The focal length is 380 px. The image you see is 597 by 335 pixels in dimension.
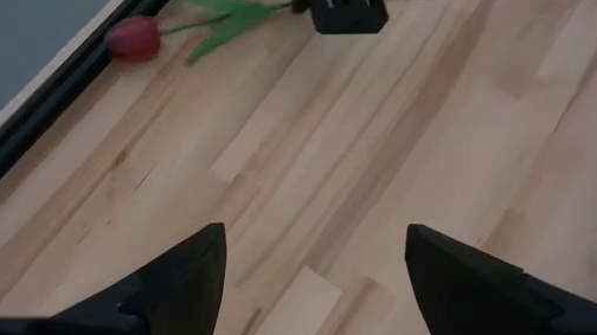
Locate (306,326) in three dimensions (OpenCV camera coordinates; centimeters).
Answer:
(0.6, 13.7, 32.6)

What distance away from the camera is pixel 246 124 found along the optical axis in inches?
13.97

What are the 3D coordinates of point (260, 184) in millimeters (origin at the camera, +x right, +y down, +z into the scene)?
(-35, 15, 346)

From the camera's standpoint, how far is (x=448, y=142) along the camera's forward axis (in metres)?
0.386

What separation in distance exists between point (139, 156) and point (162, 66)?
0.286ft

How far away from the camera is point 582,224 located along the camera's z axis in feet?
1.284

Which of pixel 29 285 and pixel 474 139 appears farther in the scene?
pixel 474 139

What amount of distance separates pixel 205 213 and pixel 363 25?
7.80 inches

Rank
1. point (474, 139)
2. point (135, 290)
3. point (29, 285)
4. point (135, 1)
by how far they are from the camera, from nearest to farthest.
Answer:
1. point (135, 290)
2. point (29, 285)
3. point (135, 1)
4. point (474, 139)

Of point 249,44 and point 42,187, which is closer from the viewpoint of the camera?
point 42,187

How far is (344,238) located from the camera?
0.348 metres

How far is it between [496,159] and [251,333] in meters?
0.290

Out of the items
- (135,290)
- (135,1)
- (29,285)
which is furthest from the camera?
(135,1)

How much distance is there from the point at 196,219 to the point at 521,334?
0.296m

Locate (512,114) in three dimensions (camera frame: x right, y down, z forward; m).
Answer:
(0.221, -0.055, 0.404)

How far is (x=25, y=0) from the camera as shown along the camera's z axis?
1175 mm

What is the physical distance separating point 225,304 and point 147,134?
164 millimetres

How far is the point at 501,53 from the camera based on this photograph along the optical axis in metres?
0.418

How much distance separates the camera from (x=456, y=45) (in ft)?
1.346

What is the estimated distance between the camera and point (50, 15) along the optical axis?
1.177 meters

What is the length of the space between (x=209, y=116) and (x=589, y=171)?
39.2 centimetres

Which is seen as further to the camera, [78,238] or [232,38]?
[232,38]

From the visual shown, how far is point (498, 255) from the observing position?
0.370 metres
